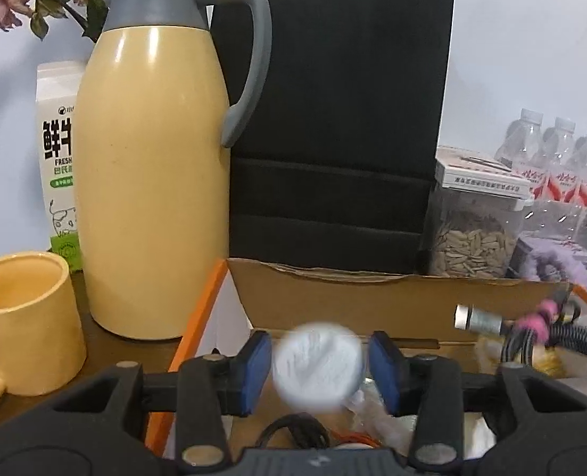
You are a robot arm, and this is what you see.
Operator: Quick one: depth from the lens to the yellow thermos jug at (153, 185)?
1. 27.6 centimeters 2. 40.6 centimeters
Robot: 1. 27.6 centimeters
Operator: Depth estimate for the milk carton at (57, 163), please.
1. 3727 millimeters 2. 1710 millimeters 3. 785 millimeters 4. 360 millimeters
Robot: 4. 360 millimeters
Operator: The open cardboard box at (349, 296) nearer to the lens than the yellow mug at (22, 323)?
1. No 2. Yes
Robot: 1. No
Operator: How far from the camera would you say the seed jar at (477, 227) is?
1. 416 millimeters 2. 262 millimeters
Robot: 1. 416 millimeters
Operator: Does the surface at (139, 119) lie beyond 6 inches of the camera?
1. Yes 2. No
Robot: 1. Yes
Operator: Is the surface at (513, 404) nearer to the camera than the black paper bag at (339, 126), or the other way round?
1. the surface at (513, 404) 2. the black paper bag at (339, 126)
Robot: 1. the surface at (513, 404)
